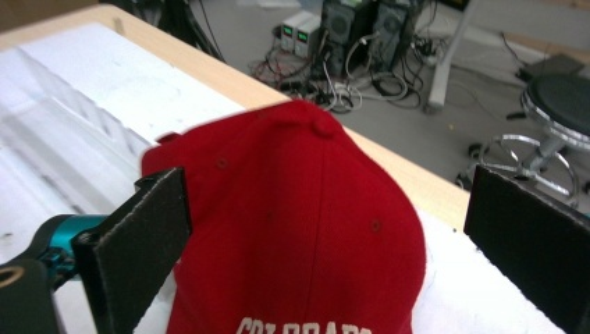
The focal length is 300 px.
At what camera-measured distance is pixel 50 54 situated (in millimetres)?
408

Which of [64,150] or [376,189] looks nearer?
[376,189]

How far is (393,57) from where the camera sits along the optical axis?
156.3 cm

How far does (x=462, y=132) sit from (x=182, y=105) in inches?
54.48

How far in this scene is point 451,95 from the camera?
158.7 cm

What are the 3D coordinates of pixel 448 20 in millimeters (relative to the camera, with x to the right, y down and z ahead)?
(1107, -1052, 2158)

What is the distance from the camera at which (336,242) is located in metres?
0.158

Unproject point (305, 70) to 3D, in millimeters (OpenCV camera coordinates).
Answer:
(57, -517, 1625)

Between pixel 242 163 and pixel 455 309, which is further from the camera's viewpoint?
pixel 455 309

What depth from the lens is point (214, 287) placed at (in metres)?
0.176

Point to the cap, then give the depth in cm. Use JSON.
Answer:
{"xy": [299, 209], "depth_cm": 16.4}

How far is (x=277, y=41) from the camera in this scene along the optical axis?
6.006ft

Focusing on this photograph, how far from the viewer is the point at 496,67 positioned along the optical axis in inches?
71.48

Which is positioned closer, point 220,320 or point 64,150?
point 220,320

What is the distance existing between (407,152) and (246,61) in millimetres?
977

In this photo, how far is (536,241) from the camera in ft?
0.233

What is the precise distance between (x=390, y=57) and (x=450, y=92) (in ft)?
1.233

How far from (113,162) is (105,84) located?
140 mm
